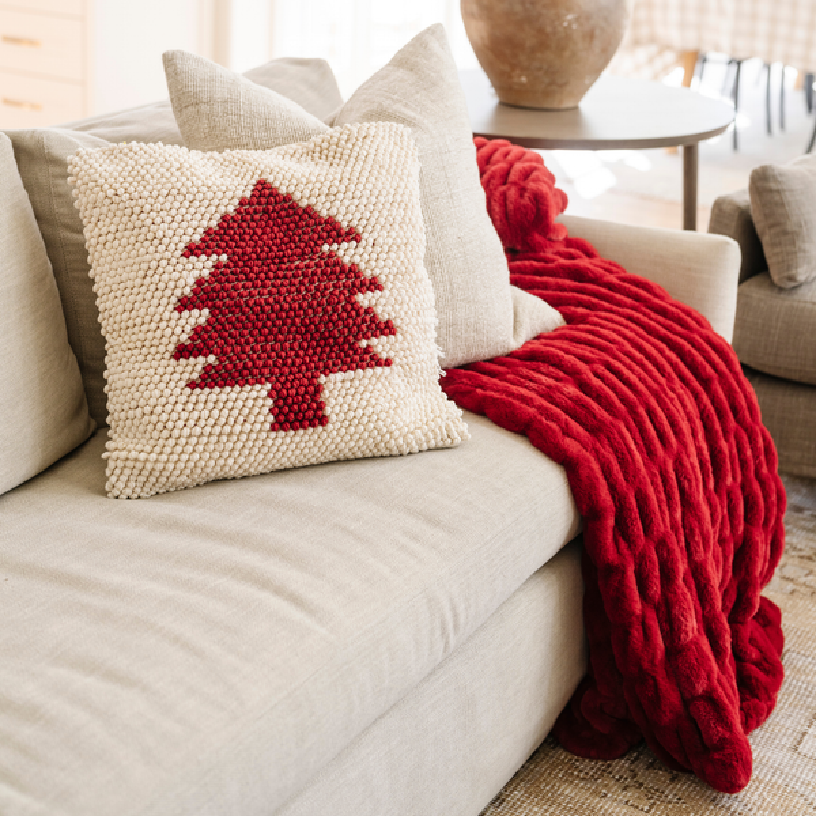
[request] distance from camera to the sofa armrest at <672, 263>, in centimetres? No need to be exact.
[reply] 259 cm.
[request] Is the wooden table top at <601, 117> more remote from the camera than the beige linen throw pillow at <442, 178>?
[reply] Yes.
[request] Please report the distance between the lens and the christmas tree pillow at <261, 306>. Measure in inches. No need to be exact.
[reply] 78 in.
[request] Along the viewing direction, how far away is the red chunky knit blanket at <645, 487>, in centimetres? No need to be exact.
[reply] 213 cm.
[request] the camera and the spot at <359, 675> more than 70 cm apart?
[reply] Yes.
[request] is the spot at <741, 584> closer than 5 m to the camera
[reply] Yes.
